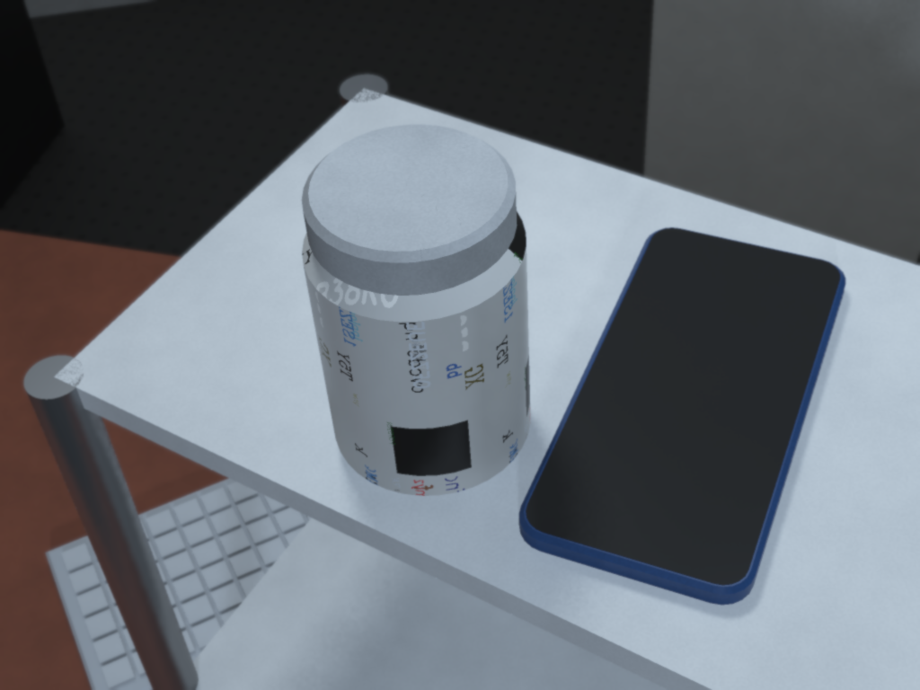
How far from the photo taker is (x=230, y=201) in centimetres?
242.6

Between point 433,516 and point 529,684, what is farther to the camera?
point 529,684

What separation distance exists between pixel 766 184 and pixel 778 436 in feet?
6.066

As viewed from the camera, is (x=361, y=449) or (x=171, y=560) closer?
(x=361, y=449)

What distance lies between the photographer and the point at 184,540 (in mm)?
873

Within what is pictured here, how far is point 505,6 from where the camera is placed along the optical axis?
111.48 inches

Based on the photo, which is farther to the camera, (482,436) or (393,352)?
(482,436)

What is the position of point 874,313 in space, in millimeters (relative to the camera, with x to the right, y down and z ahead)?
(137, -11, 442)

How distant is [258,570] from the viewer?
2.796 feet

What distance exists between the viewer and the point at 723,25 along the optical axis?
1993mm

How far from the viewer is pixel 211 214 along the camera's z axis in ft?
7.887

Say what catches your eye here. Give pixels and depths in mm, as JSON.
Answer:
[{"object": "phone", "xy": [687, 416], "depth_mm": 404}]

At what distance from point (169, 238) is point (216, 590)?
1602 millimetres

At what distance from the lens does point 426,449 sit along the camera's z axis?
37.6cm

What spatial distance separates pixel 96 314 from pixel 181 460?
0.573 feet

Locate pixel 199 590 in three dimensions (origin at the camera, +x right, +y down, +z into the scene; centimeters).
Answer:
(-16.4, 15.4, 84.1)

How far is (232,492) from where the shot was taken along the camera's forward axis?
894 millimetres

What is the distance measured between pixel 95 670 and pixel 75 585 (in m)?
0.065
